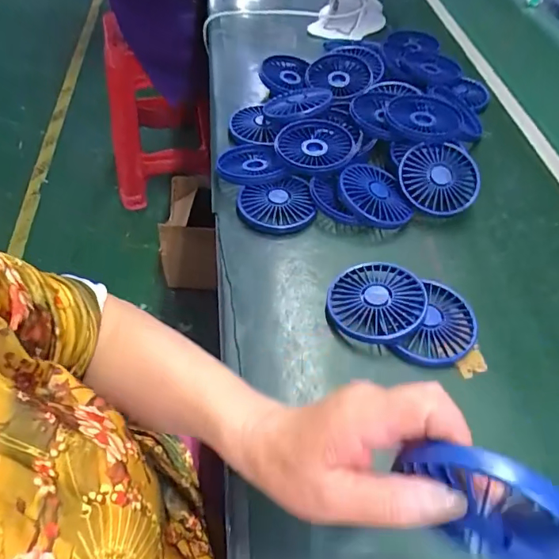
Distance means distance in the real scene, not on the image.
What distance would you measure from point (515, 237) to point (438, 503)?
14.89 inches

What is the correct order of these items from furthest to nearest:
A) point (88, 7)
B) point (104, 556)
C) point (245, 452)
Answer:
1. point (88, 7)
2. point (245, 452)
3. point (104, 556)

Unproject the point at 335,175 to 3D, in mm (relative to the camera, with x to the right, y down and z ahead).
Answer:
(63, -117, 514)

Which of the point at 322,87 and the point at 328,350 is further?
the point at 322,87

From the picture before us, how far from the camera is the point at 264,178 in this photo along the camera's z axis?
19.73 inches

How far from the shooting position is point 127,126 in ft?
4.053

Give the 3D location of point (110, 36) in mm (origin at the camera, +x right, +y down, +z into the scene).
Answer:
(-371, -534, 1010)

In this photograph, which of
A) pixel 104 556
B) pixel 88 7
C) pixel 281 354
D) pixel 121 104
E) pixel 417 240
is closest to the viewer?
pixel 104 556

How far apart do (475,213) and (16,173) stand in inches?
57.36

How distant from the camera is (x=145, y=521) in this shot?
24.0 centimetres

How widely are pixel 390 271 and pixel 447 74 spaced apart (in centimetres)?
43.3

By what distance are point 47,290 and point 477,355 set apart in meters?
0.345

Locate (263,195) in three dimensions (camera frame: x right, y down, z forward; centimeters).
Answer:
(-1.7, -9.0, 49.5)

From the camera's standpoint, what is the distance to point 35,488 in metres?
0.196

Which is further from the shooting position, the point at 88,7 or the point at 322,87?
the point at 88,7

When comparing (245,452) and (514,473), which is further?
(245,452)

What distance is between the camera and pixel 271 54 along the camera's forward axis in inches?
27.13

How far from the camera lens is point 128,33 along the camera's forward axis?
1013mm

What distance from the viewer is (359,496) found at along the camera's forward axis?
0.212 m

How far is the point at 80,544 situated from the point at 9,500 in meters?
0.039

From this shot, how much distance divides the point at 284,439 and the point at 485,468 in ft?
0.315

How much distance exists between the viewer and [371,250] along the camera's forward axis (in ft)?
1.562

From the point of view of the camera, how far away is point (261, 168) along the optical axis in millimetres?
518
